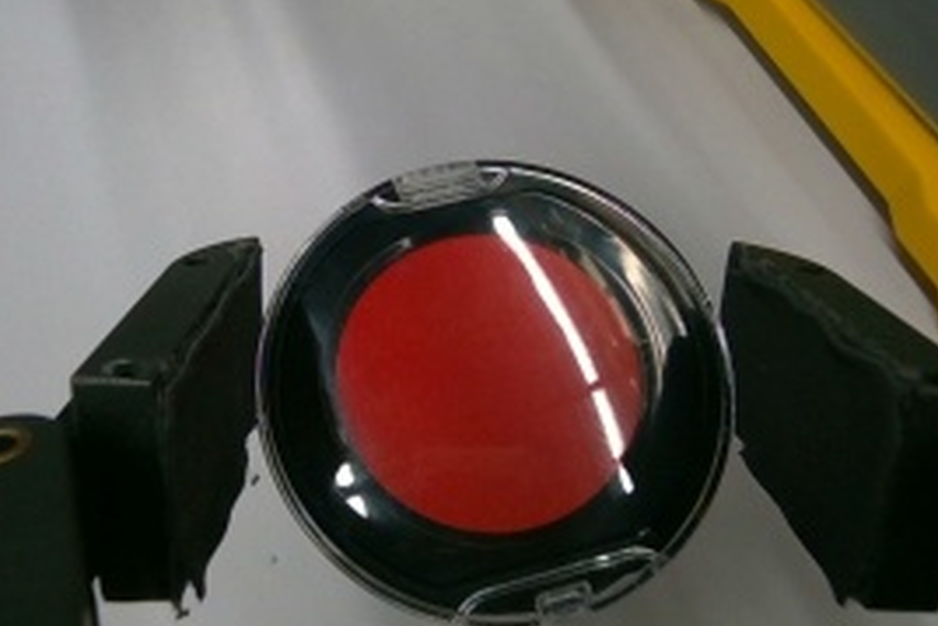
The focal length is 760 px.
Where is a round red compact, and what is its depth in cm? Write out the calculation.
Pixel: (495, 368)
Edge pixels: (260, 393), (729, 393)
Size in pixels = 729 - 260 = 469 px
Real size ≈ 5.1 cm
Depth = focal length · real size / size in pixels = 760 · 5.1 / 469 = 8.3 cm
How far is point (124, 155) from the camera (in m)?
0.210
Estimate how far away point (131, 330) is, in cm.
7.5
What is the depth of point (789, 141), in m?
0.214
